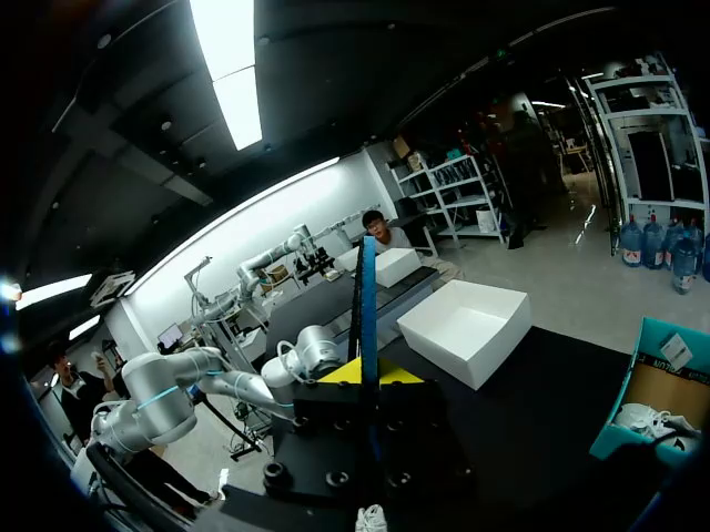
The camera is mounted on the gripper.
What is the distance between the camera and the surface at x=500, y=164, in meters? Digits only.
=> 2.88
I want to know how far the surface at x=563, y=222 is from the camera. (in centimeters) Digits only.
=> 269
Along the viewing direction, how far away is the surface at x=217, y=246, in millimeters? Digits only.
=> 3980
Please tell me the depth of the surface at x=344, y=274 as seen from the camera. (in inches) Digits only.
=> 96
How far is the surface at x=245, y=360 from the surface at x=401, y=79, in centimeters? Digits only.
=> 435
